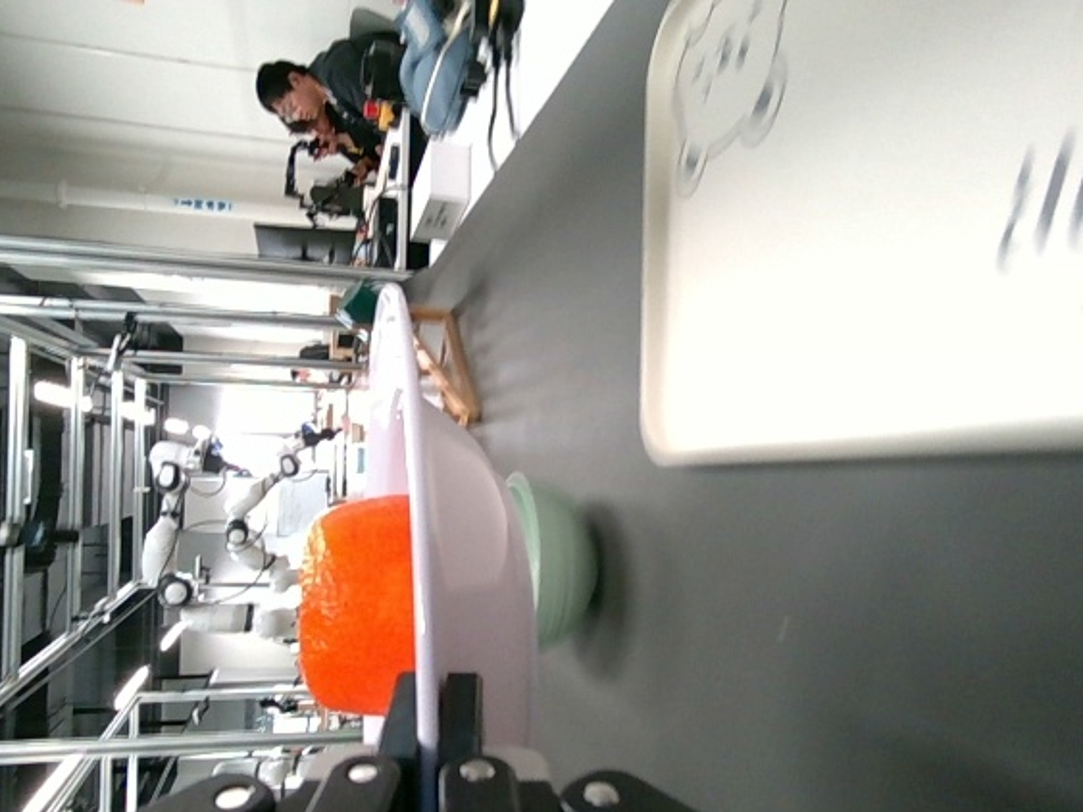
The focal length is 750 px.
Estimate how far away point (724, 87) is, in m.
0.390
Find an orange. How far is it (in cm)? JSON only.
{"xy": [358, 645], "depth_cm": 20.0}
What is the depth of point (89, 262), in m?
1.334
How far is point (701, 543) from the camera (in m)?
0.400
